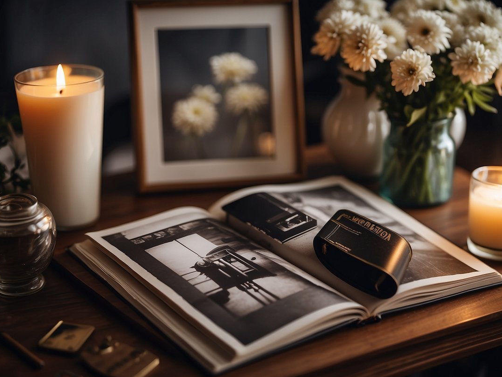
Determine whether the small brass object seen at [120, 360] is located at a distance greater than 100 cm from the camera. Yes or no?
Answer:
No
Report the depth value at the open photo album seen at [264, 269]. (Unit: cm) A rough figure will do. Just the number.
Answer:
83
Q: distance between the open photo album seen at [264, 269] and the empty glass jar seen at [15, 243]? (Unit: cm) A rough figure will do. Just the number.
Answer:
24
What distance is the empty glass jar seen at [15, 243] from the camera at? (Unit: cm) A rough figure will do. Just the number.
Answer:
80
